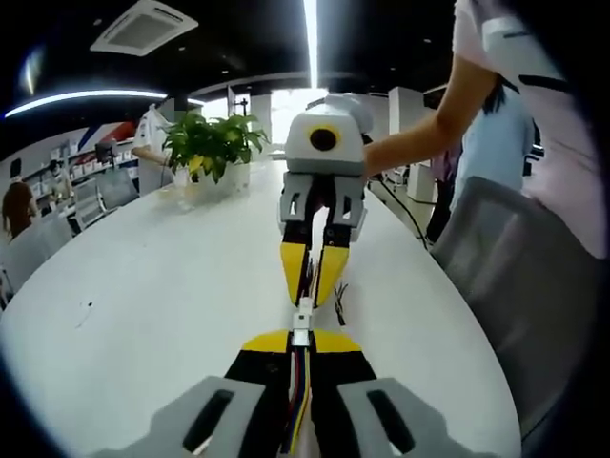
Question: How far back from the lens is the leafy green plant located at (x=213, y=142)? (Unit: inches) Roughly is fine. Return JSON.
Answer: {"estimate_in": 21}

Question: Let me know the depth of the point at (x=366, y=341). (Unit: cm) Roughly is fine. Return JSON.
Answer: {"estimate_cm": 18}

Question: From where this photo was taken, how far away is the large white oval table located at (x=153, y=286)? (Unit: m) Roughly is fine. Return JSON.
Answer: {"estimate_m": 0.25}

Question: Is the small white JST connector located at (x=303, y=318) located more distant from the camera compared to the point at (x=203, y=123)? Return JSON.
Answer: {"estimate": false}

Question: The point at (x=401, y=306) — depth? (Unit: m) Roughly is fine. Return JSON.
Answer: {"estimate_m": 0.22}

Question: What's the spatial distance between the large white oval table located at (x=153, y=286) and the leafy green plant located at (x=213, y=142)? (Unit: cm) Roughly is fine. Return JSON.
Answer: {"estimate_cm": 48}

